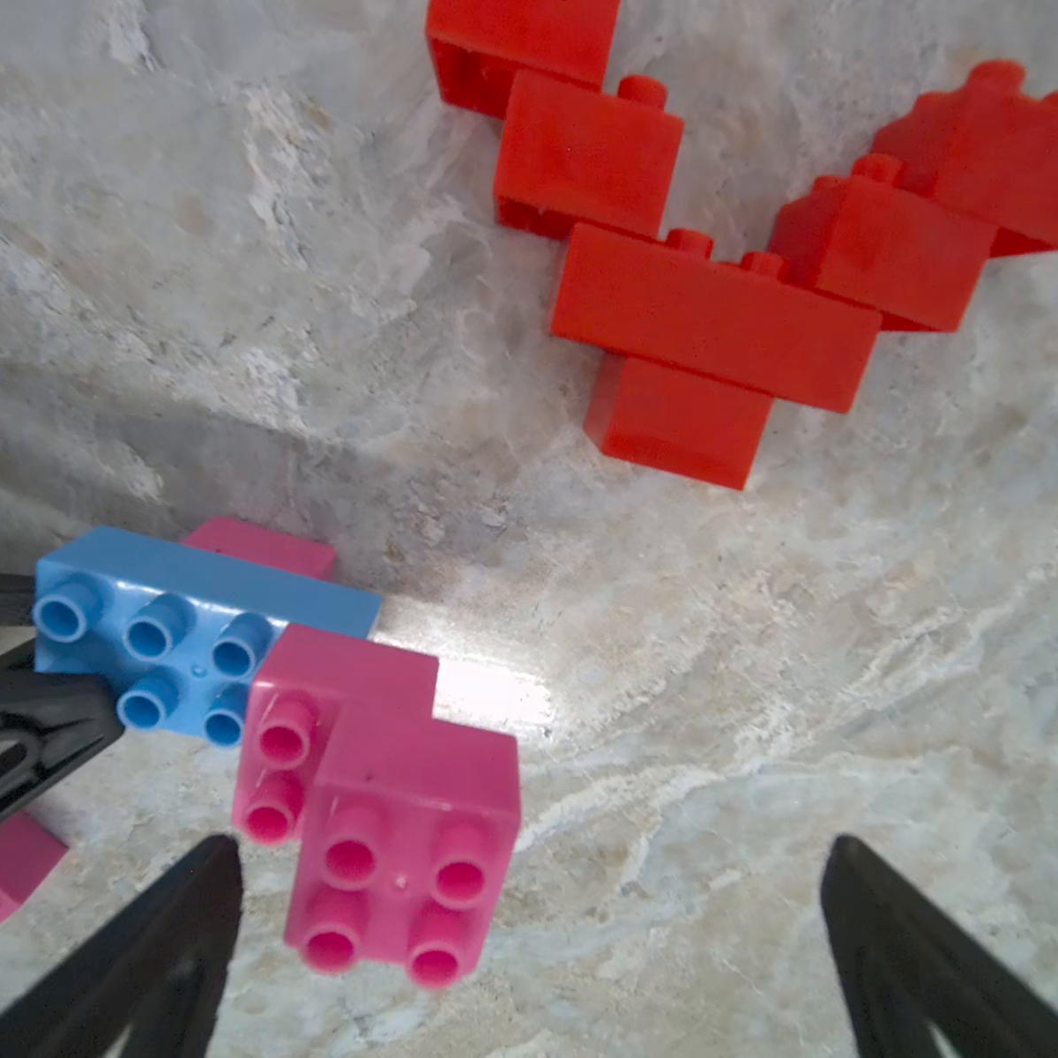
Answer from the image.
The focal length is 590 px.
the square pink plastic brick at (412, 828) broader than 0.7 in yes
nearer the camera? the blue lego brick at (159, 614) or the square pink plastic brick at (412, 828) the square pink plastic brick
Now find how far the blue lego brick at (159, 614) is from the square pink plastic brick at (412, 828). 2.6 in
